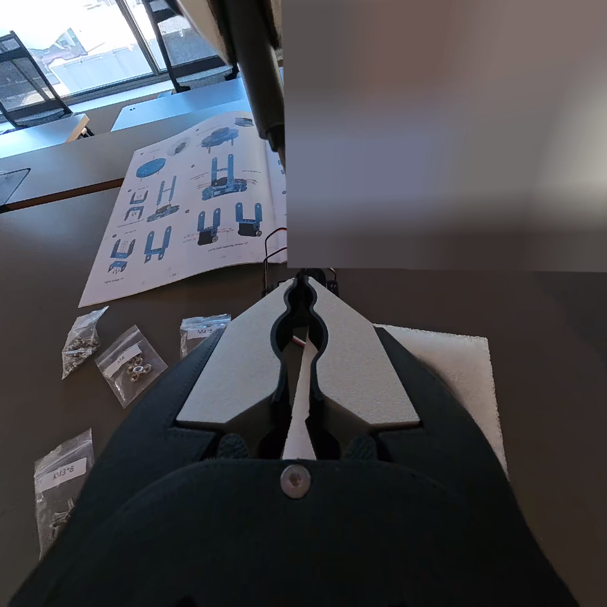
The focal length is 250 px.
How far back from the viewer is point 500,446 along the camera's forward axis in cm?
13.5

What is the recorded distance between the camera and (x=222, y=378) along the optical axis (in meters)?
0.077

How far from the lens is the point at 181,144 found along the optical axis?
14.42 inches

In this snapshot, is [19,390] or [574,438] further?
[19,390]

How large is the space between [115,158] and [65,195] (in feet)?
0.295

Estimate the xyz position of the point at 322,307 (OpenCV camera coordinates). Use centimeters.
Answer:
(0.8, 0.2, 10.8)

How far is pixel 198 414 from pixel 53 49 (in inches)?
160.62

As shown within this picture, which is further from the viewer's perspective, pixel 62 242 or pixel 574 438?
pixel 62 242

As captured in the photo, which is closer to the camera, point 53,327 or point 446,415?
point 446,415

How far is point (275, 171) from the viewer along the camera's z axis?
1.005 feet

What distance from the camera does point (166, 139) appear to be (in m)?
0.390

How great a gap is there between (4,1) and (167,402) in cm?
410.5

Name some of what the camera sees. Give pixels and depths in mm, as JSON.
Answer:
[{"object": "instruction sheet", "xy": [184, 210], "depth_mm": 288}]

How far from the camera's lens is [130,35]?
7.820 feet

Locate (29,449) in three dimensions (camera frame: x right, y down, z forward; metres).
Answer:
(-0.201, 0.107, 0.187)

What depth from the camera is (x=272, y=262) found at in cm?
23.7

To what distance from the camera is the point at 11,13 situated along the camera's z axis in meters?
2.188

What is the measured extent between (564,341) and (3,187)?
0.723 m
